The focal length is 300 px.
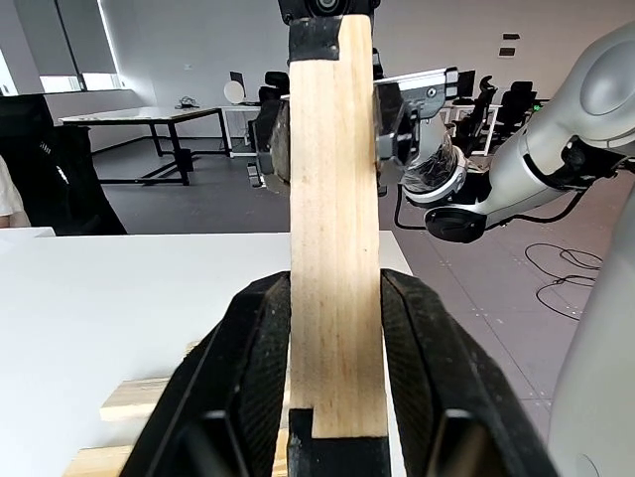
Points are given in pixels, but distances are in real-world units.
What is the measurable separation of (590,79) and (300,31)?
0.800 ft

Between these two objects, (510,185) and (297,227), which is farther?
(510,185)

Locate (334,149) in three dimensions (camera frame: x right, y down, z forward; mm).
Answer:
(3, -36, 100)

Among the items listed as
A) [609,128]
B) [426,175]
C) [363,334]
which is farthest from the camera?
[426,175]

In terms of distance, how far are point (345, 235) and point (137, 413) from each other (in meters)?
0.298

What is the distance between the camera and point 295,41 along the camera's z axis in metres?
0.109

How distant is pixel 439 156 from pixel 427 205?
0.070 meters

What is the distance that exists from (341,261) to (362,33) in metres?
0.084

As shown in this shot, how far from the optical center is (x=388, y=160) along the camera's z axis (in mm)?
103

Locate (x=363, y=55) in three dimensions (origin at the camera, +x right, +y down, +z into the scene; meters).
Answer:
(0.014, -0.072, 0.108)

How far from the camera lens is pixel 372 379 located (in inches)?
3.55

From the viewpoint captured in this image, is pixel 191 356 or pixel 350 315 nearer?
pixel 191 356

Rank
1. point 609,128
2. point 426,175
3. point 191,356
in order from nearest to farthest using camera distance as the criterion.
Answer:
1. point 191,356
2. point 609,128
3. point 426,175

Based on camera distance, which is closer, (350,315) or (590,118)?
(350,315)

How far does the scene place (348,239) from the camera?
0.096 metres

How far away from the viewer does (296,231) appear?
0.096 meters

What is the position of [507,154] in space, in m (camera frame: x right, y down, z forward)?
(0.191, -0.108, 0.317)

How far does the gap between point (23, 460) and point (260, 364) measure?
34.5cm

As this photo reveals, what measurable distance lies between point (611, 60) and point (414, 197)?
0.185 m

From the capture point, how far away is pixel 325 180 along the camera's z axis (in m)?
0.099

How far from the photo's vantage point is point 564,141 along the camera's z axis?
0.264 m

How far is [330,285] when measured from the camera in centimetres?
9.4

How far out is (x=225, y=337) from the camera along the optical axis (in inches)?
2.50
